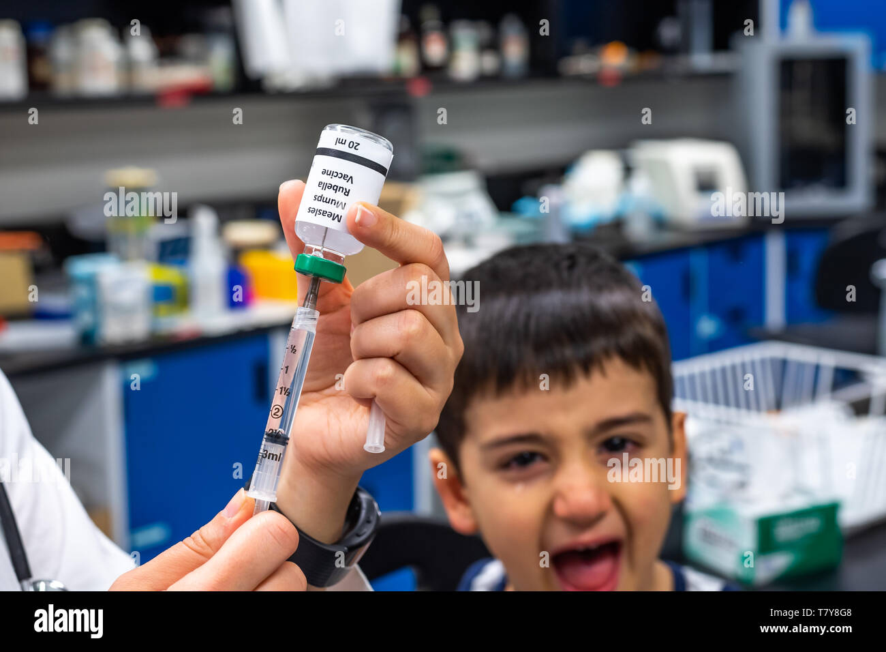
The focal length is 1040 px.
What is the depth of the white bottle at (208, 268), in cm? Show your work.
Edges: (205, 205), (208, 318)
Physical span ≈ 24.2 cm
Apparent span = √((208 - 205)² + (318 - 205)²) = 113 px
Depth = focal length × physical span / apparent span = 1040 × 24.2 / 113 = 222.7 cm
